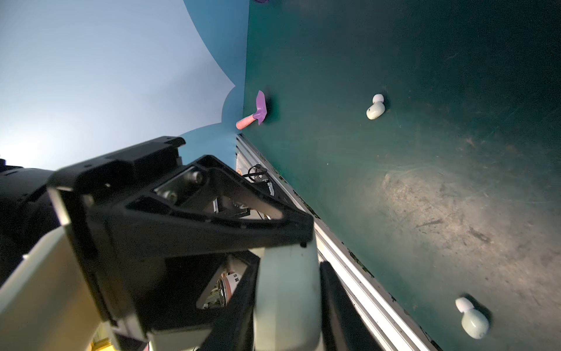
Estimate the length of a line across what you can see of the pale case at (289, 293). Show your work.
Real size ~ 2.5 cm
Edges: (255, 293), (320, 293)
Size in the image = 320 - 255 = 65 px
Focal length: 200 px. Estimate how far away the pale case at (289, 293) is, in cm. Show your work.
Distance from the camera = focal length * real size / size in the image = 200 * 2.5 / 65 = 7.7 cm
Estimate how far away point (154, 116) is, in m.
0.59
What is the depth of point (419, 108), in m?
0.20
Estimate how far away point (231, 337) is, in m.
0.06
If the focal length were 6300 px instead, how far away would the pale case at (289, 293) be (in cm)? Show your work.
Distance from the camera = focal length * real size / size in the image = 6300 * 2.5 / 65 = 242.3 cm
